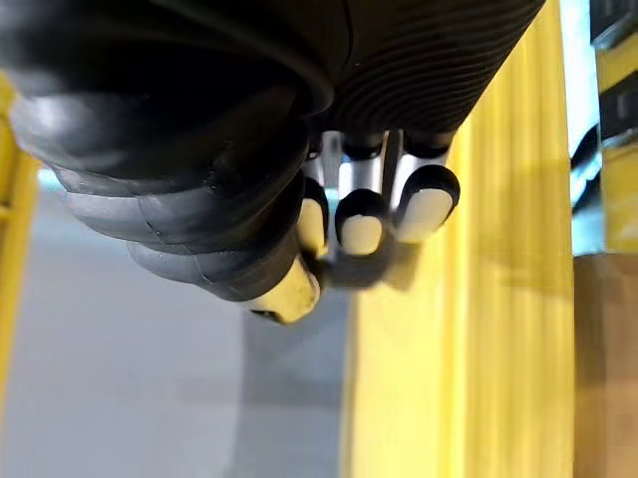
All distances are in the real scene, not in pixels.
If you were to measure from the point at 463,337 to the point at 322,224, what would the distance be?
0.299 ft

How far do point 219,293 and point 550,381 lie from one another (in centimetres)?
17.6

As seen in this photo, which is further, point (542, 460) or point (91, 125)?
point (542, 460)

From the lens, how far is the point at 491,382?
15.6cm

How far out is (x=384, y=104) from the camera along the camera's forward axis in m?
0.08

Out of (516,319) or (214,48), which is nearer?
(214,48)

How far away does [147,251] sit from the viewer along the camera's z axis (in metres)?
0.09

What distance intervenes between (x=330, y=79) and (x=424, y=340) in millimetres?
149

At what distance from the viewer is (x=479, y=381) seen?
6.07 inches

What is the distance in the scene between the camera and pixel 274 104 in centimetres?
6.1

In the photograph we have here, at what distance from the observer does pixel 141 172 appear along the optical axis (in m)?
0.05

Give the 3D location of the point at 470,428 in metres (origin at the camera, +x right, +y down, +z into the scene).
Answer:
(0.081, 0.090, 0.155)

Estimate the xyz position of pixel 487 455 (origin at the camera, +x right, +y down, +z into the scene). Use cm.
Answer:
(9.2, 10.6, 15.7)

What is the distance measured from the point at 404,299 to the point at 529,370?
0.07 m

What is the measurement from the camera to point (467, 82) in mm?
85

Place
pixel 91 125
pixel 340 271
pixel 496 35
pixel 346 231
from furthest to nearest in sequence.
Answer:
1. pixel 340 271
2. pixel 346 231
3. pixel 496 35
4. pixel 91 125

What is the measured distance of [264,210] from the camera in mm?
77

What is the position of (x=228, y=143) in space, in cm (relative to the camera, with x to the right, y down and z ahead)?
(-1.6, -2.1, 5.8)

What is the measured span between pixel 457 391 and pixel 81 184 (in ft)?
0.57

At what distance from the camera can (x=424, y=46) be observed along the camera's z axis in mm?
67

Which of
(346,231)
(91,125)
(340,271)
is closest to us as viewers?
(91,125)

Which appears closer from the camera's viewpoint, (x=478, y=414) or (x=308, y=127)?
(x=308, y=127)

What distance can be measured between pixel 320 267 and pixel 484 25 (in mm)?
115
